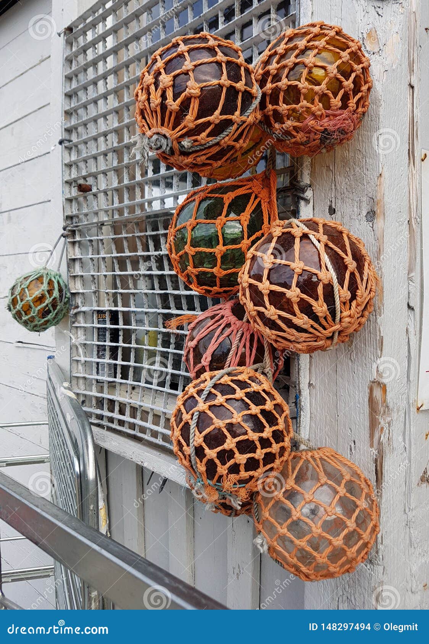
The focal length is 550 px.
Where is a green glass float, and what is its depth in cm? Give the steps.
Position in the image: (220, 231)
Endpoints: (185, 281), (264, 172)
Apparent size = sqrt((264 - 185)**2 + (281 - 172)**2) = 135 px
Physical size ~ 23.9 cm
Depth = focal length * physical size / apparent size = 550 * 23.9 / 135 = 97.4 cm
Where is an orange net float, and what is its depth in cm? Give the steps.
Position in the image: (196, 103)
Endpoints: (182, 169), (212, 34)
Apparent size = sqrt((212 - 182)**2 + (169 - 34)**2) = 138 px
Physical size ~ 21.1 cm
Depth = focal length * physical size / apparent size = 550 * 21.1 / 138 = 84.1 cm
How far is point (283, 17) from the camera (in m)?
1.09
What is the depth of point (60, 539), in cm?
84.8
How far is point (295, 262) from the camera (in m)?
0.80
